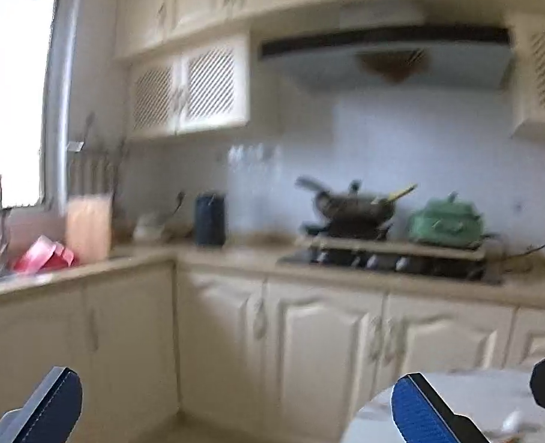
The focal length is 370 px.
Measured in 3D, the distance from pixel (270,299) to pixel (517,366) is 0.82 metres.
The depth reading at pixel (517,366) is 0.86 metres.
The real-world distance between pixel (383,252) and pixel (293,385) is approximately 0.54 metres.
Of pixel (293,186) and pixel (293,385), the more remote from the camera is pixel (293,186).
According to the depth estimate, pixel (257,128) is 1.60 metres from the camera.
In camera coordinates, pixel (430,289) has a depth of 0.99 metres.
